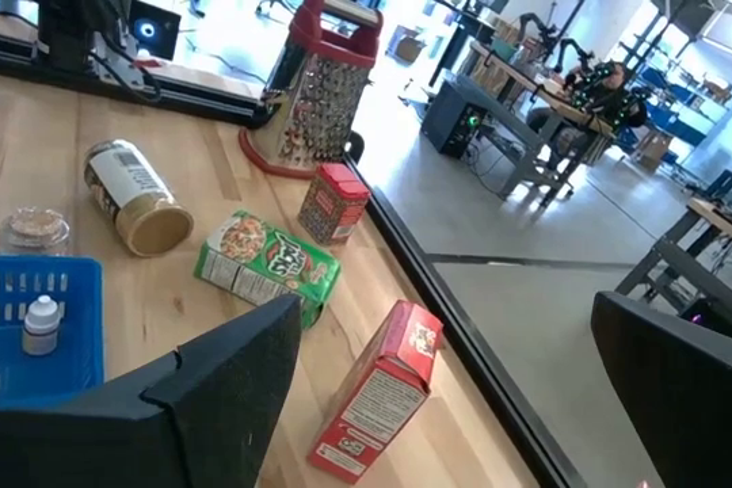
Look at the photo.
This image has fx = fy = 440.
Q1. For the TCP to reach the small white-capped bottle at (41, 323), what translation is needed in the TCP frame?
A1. left 10.1 inches, down 3.8 inches, forward 6.0 inches

